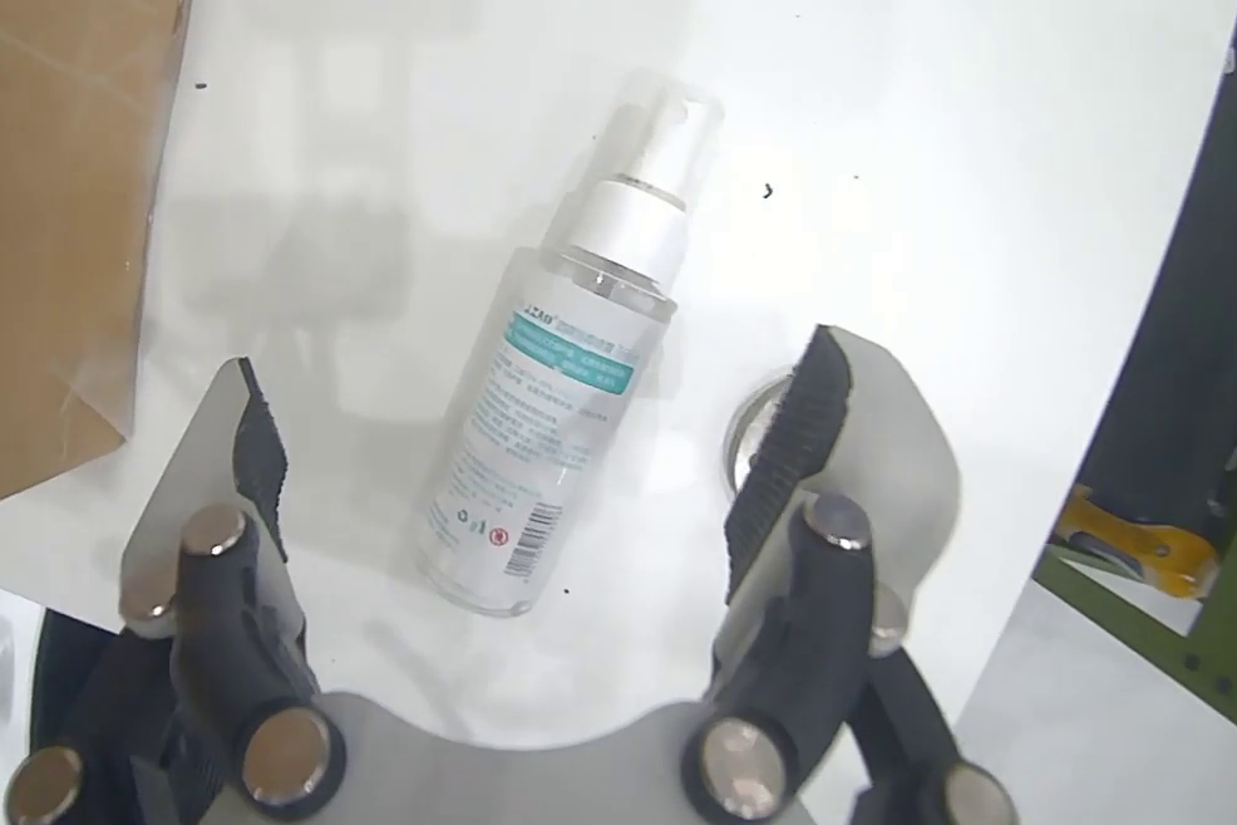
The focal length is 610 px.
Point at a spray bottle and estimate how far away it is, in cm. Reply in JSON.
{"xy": [553, 415], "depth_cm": 15.1}
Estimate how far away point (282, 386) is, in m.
0.195
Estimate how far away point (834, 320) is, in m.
0.177
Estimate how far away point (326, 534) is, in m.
0.202
